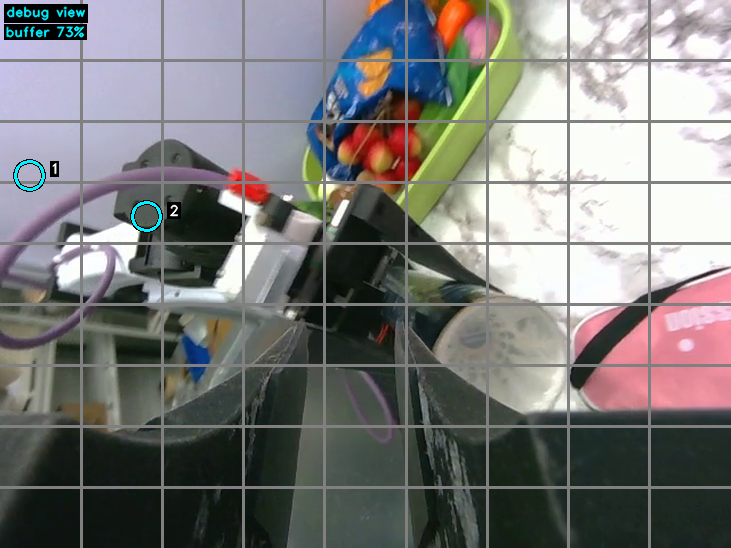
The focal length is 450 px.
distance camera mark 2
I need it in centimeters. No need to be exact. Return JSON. {"estimate_cm": 26}
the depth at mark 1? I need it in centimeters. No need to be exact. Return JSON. {"estimate_cm": 61}
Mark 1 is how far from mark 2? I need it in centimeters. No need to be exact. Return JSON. {"estimate_cm": 49}
